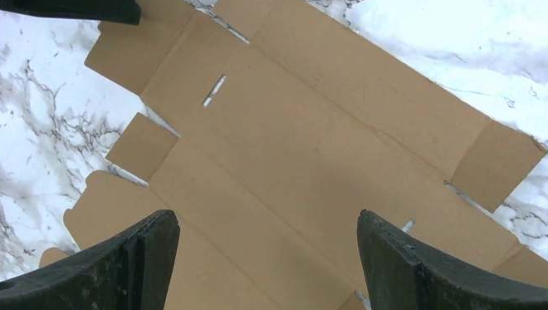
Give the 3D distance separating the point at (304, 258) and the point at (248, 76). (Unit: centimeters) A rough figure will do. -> About 14 centimeters.
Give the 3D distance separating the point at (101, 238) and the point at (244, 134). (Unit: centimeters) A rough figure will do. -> About 16 centimeters.
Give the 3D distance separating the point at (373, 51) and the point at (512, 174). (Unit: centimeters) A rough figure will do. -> About 12 centimeters.
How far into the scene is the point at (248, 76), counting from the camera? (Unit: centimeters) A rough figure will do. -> The point at (248, 76) sits about 28 centimeters away.
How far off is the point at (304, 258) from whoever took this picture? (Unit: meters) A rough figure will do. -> I'd estimate 0.25 meters.
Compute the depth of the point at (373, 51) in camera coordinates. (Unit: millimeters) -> Roughly 255 millimeters from the viewpoint.
